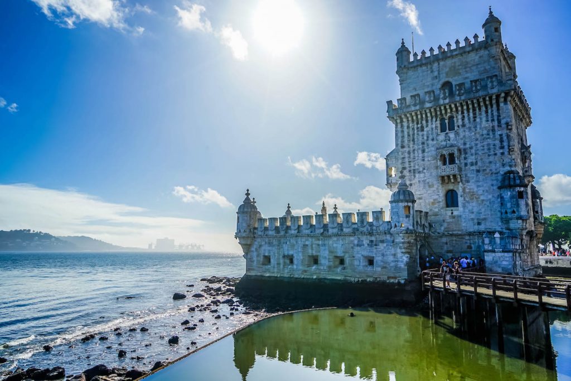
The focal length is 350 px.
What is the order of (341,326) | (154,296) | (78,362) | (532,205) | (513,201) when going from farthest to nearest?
(154,296) → (532,205) → (513,201) → (341,326) → (78,362)

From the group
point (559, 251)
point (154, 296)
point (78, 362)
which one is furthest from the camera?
point (559, 251)

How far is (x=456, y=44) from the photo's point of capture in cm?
2756

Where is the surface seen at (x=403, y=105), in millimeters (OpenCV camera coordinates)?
(9661, -6943, 28938)

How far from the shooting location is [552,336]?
19.0m

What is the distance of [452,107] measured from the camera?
2669 cm

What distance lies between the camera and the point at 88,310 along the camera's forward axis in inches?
1153

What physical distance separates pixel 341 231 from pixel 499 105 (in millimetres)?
14399

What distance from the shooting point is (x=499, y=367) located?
1330 cm

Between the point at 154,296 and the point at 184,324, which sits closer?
the point at 184,324

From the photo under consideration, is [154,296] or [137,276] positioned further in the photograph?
[137,276]

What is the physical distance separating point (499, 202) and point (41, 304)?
3918 centimetres

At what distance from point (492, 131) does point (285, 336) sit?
20098mm

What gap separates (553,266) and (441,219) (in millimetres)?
19884

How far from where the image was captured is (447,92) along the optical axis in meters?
27.1

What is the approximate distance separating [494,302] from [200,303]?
72.9 feet

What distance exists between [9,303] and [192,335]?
80.3 feet

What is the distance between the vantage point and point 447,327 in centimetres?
1842

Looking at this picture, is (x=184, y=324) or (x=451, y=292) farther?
(x=184, y=324)

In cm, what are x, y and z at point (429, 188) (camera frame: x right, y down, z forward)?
(1107, -13, 2714)

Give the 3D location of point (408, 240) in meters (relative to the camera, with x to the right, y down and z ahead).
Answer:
(8.38, 3.42, 24.08)

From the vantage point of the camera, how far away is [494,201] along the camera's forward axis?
24.5 m

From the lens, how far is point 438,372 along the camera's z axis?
13.0m
